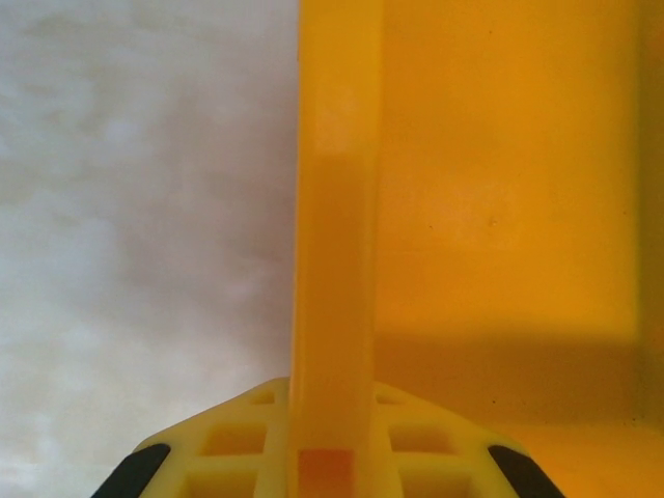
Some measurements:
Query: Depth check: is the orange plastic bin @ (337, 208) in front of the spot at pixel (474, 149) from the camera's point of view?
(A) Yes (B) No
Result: (A)
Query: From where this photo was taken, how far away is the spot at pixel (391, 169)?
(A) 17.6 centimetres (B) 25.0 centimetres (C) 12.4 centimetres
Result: (C)
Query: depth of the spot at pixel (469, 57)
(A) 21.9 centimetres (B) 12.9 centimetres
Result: (B)
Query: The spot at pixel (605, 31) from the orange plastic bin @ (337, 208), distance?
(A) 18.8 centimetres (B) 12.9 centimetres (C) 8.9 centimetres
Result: (B)
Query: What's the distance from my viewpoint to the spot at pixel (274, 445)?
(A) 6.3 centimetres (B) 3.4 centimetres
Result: (A)
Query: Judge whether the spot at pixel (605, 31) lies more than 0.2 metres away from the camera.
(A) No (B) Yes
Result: (A)
